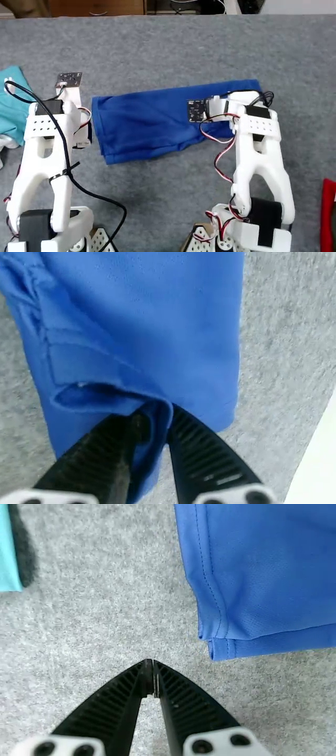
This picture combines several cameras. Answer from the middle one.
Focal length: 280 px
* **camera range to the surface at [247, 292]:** 19.6 cm
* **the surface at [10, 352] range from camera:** 13.7 cm
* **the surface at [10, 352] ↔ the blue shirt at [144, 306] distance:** 6.8 cm
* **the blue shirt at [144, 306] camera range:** 13.5 cm
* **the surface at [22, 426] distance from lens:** 16.1 cm
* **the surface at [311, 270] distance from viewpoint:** 22.3 cm
